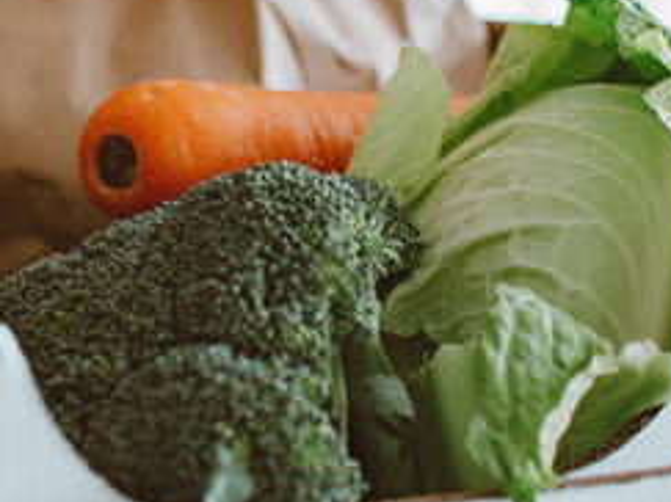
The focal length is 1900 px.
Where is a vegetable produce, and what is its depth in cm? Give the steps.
Position in the image: (208, 136)
Edge pixels: (78, 155), (465, 100)
Apparent size = sqrt((465 - 78)^2 + (155 - 100)^2) = 391 px
Physical size: about 14.0 cm
Distance = focal length * physical size / apparent size = 1900 * 14.0 / 391 = 68.0 cm
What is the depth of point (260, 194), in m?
0.480
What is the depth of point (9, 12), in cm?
74.5
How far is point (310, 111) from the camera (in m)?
0.719
